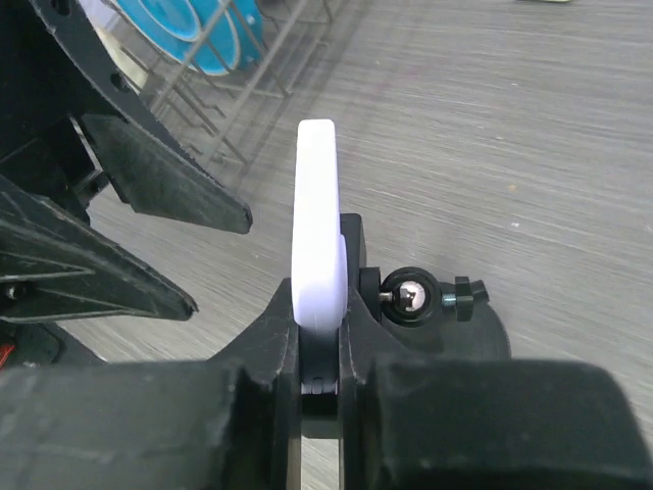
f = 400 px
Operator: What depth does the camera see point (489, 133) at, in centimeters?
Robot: Depth: 38.1 centimeters.
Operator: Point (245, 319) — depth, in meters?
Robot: 0.388 meters or so.
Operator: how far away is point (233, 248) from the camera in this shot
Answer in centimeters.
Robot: That's 42.5 centimeters.
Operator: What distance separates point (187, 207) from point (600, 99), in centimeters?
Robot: That's roughly 37.5 centimeters.
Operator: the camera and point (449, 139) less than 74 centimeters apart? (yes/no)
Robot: Yes
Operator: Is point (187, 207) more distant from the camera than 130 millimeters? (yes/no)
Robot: Yes
